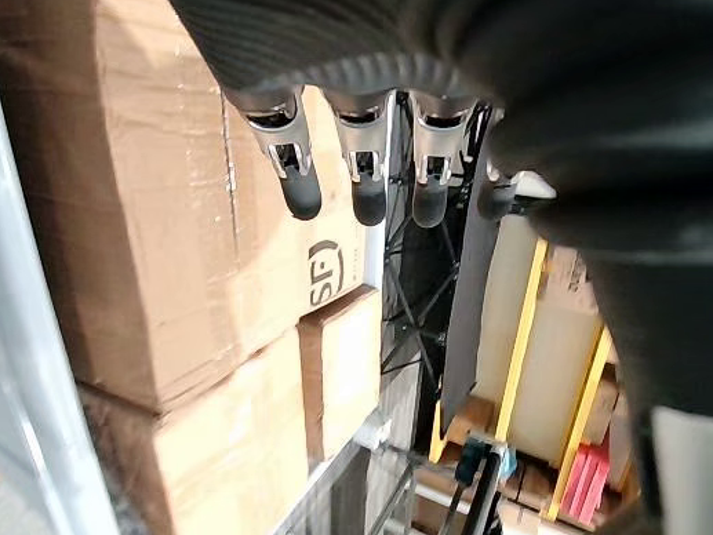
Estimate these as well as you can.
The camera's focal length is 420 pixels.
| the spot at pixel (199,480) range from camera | 0.364 metres. |
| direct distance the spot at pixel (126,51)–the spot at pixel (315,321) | 0.318 metres. |
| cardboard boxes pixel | (123,217) |
